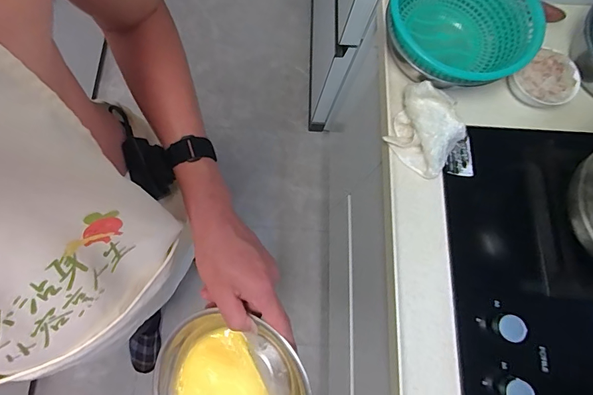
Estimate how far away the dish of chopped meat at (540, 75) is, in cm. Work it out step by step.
Opposite edges: (521, 102), (570, 59)
True size ≈ 12.3 cm
Size in pixels = √((570 - 521)² + (102 - 59)²) = 65 px
Focal length ≈ 390 px
Depth = focal length · true size / size in pixels = 390 · 12.3 / 65 = 73.8 cm
